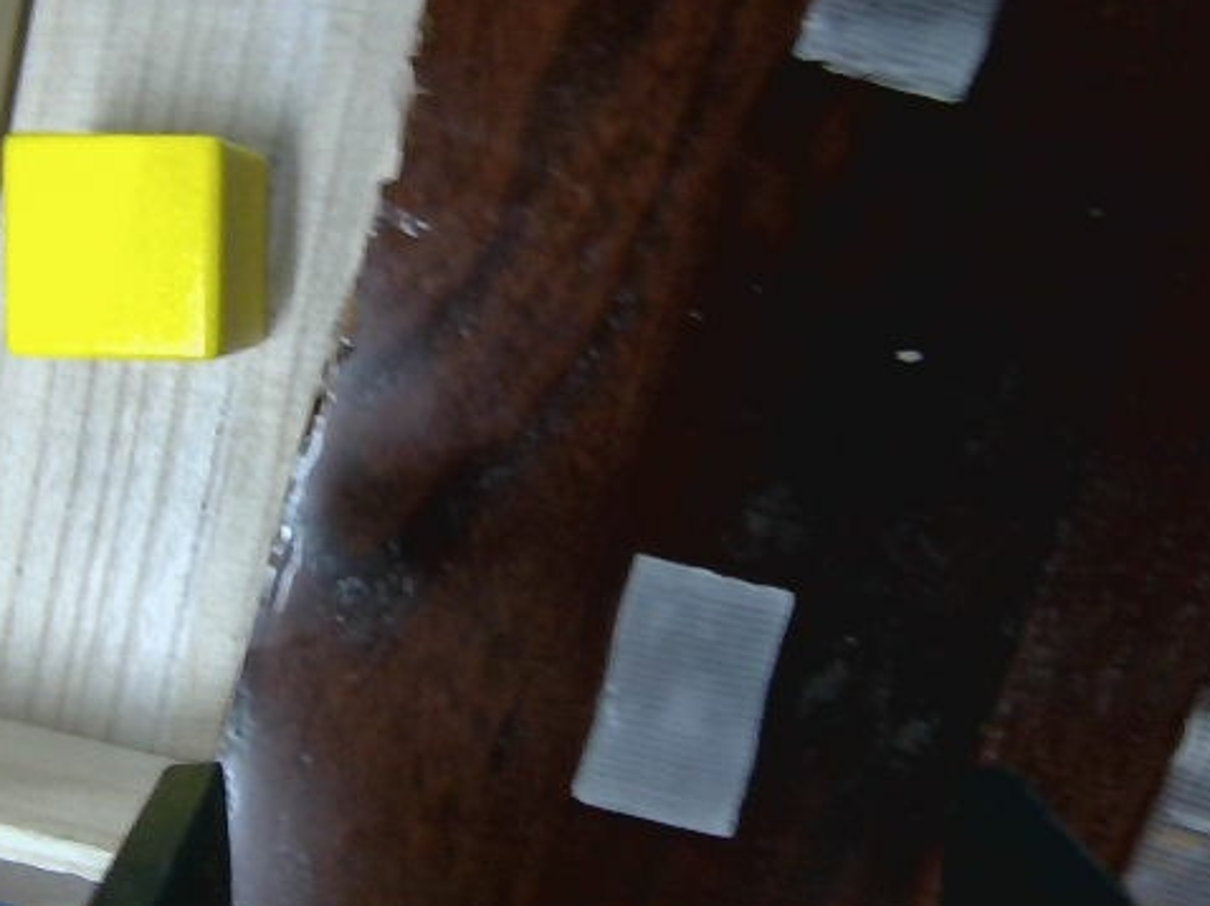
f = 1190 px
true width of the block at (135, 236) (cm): 5.4
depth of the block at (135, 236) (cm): 24.5
